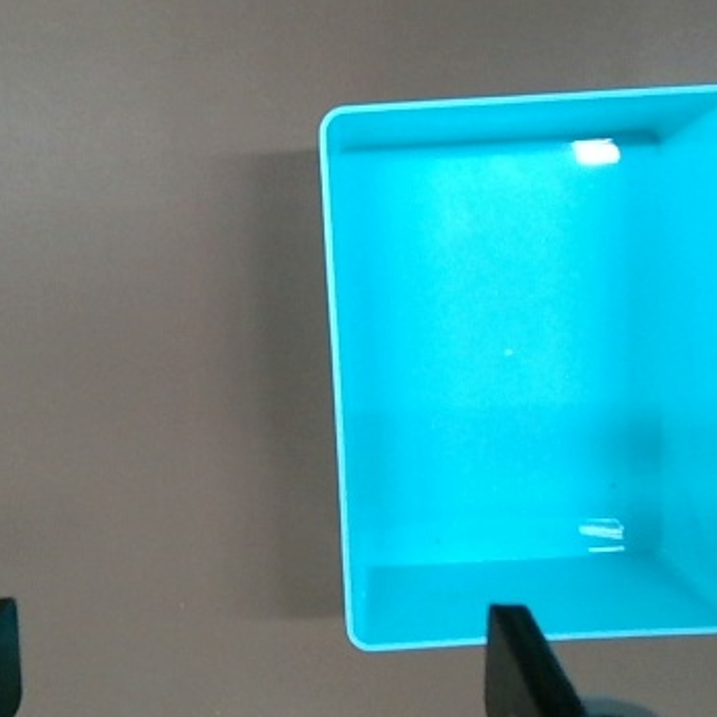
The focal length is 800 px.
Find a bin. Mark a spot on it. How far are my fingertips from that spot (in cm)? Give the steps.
Where the fingertips would meet: at (260, 622), depth ≈ 16.4 cm
Bin: at (536, 104), depth ≈ 42.7 cm
Forward = object depth - fingertip depth = 42.7 - 16.4 = 26.3 cm
Right of the fingertips ≈ 13.0 cm
Down from the fingertips ≈ -18.1 cm
Straight-line distance = sqrt(forward^2 + right^2 + down^2) = sqrt(26.3^2 + 13.0^2 + (-18.1)^2) = 34.5 cm
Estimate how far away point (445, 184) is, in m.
0.538
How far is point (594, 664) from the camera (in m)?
0.577
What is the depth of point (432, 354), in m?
0.552
